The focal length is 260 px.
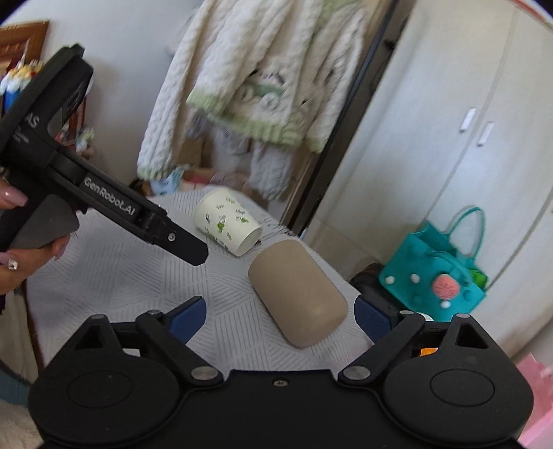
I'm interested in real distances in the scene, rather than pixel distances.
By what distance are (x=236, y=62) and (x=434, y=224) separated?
0.751 m

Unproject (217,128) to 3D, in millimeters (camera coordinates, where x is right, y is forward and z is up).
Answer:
(-342, 1281, 611)

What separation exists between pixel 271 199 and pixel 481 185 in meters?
0.831

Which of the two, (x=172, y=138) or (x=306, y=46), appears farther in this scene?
(x=172, y=138)

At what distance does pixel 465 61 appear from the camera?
0.499 metres

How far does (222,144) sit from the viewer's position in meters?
1.263

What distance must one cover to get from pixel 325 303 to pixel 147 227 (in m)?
0.180

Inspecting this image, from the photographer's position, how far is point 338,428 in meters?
0.040

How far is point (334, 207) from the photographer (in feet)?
3.047

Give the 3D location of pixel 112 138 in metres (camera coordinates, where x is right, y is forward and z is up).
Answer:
(-0.901, 1.093, 0.550)

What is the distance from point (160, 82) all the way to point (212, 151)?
528mm

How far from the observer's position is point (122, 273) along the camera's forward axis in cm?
24.8

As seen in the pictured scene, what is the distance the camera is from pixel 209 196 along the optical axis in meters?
0.326

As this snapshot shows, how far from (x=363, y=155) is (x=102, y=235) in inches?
31.31

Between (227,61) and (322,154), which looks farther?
(322,154)

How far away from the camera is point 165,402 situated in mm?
44

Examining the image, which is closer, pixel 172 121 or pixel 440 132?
pixel 440 132

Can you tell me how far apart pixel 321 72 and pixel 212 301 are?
0.748 meters

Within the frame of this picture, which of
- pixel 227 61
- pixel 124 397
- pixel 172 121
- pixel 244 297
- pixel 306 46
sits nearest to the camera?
pixel 124 397

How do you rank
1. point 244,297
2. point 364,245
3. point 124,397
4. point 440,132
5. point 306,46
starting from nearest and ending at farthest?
point 124,397 → point 244,297 → point 306,46 → point 440,132 → point 364,245

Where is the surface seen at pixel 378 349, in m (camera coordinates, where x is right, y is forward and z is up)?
(0.029, 0.067, -0.032)

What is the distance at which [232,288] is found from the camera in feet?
0.982

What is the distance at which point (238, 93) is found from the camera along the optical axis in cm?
59.4
